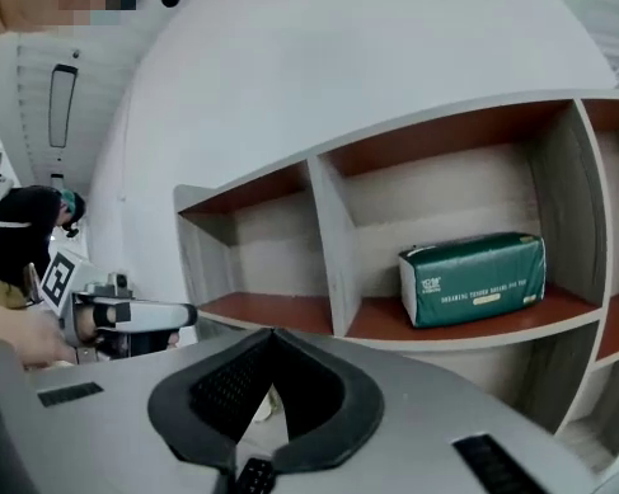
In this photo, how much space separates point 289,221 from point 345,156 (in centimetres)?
18.9

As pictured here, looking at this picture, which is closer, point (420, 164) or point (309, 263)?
point (420, 164)

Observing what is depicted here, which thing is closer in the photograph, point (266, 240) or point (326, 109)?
point (326, 109)

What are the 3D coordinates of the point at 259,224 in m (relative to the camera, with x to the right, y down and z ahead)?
(-0.108, -0.050, 0.408)

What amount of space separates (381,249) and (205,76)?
2.440ft

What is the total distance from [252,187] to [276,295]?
9.39 inches

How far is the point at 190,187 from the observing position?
13.75 inches

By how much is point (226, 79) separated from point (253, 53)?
0.109 m

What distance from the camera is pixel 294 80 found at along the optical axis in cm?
32.3

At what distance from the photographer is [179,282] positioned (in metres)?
0.574

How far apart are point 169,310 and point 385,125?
10.78 inches

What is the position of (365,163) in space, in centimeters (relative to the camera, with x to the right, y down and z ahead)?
(7.9, -11.4, 24.9)

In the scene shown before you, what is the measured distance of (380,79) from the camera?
260mm

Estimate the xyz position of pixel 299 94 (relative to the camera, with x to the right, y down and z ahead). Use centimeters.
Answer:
(-1.2, -31.1, 32.5)

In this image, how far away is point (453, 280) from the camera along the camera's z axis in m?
0.173

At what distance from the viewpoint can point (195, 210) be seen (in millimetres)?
336

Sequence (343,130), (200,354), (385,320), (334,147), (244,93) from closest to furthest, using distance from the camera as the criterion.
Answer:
1. (200,354)
2. (334,147)
3. (385,320)
4. (343,130)
5. (244,93)

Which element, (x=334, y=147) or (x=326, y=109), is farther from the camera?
(x=326, y=109)

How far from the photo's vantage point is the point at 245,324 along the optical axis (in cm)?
27.5

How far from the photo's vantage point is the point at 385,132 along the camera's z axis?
165 millimetres

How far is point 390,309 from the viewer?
26.1 cm

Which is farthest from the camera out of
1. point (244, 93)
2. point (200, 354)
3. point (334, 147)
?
point (244, 93)

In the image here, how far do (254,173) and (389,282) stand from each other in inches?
10.39
